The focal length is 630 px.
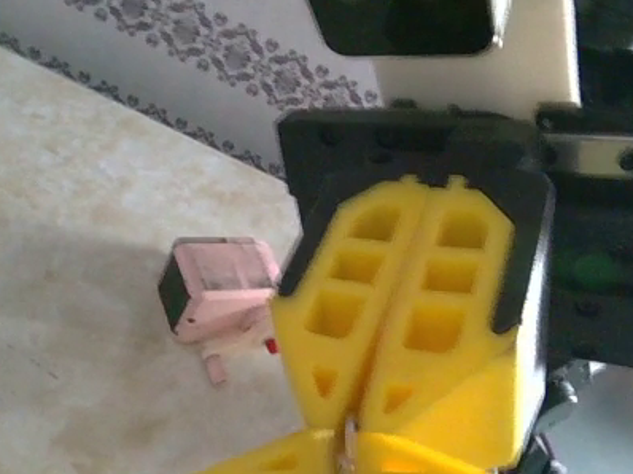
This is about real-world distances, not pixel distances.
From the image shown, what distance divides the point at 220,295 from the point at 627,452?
1.382 ft

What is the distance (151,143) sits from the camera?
0.616m

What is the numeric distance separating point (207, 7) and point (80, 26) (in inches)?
5.78

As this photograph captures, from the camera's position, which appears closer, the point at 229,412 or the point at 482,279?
the point at 482,279

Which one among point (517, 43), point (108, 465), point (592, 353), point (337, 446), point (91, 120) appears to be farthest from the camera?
point (91, 120)

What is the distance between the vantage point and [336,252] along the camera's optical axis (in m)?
0.133

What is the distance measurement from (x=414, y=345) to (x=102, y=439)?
1.028 ft

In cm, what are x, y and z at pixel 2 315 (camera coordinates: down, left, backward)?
(5.1, 20.3, -40.9)

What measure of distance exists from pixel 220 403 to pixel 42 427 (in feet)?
0.372

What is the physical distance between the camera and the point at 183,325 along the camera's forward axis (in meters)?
0.442

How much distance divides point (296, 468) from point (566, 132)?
4.24 inches

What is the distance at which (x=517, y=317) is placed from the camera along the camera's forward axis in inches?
4.40

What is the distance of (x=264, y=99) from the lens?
0.695 metres

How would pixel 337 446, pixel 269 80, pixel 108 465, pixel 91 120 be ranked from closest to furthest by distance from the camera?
pixel 337 446 < pixel 108 465 < pixel 91 120 < pixel 269 80

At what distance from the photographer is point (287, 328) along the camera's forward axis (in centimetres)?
12.6

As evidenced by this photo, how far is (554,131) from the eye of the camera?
150mm

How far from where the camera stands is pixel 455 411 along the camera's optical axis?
4.31 inches

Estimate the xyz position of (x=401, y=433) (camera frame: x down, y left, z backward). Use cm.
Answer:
(3.3, -1.5, -10.6)

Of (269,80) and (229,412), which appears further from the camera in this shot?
(269,80)

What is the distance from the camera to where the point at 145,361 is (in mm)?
429

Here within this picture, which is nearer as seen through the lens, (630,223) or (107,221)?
(630,223)

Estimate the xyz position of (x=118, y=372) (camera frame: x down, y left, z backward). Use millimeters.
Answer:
(89, 130, -415)

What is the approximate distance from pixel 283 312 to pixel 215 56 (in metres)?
0.596
